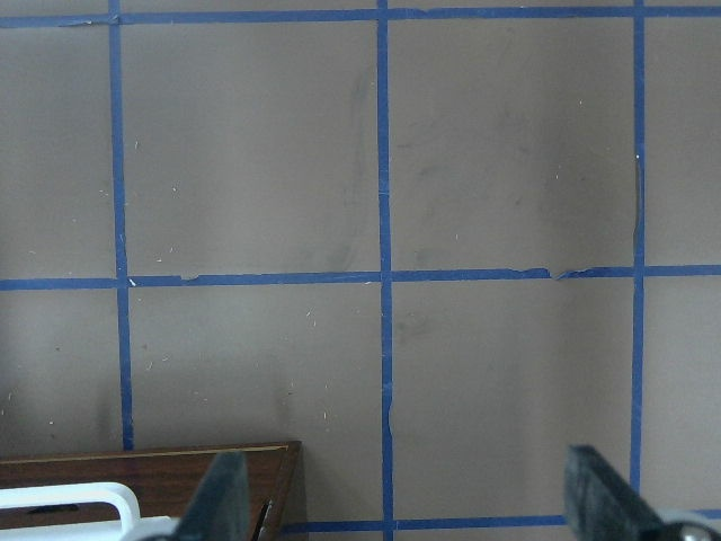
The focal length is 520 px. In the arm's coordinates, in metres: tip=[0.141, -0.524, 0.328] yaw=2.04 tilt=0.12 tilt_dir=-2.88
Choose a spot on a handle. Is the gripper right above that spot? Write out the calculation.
Handle: pixel (116, 495)
Going straight down, the gripper lands at: (371, 337)
Error right in the image ≈ -0.172 m
Error up in the image ≈ -0.082 m
Image right, in the arm's axes = (cos(yaw), sin(yaw)) = (cos(2.04), sin(2.04)) = (-0.452, 0.892)
Image up, in the arm's axes = (-sin(yaw), cos(yaw)) = (-0.892, -0.452)
Move = error right × image right + error up × image up = -0.172 × (-0.452, 0.892) + (-0.082) × (-0.892, -0.452) = (0.151, -0.116) m
Target = tip + move = (0.141, -0.524) + (0.151, -0.116) = (0.292, -0.640) m
Length of the move = √(0.151² + (-0.116)²) = 0.190 m
Lined up (within 0.02 m)? 0.190 ≥ 0.02, so no
